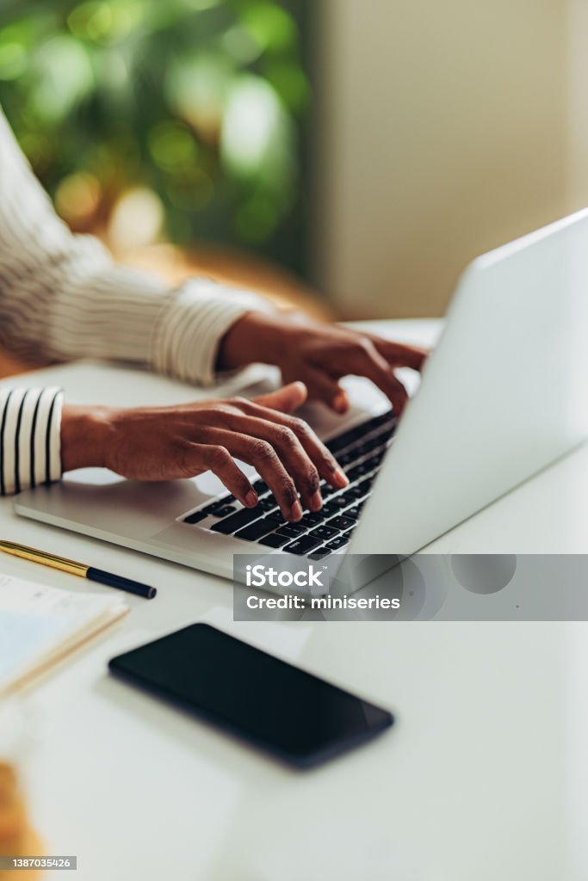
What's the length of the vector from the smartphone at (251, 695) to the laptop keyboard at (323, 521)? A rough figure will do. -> I get 20 centimetres.
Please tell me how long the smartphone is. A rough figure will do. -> About 14 centimetres.
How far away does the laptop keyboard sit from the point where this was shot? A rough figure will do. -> It's about 96 centimetres away.
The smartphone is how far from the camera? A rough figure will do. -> Somewhere near 79 centimetres.
